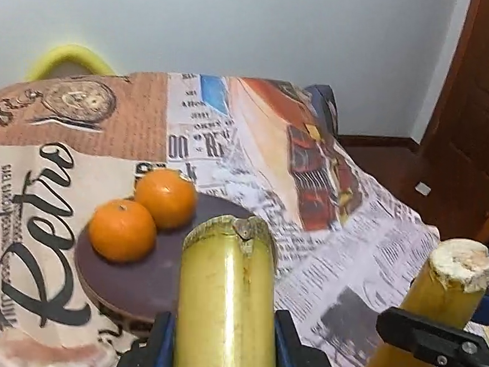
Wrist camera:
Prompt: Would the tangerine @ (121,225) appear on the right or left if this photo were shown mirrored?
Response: right

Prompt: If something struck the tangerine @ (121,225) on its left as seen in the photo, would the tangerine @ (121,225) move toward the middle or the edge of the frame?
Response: the middle

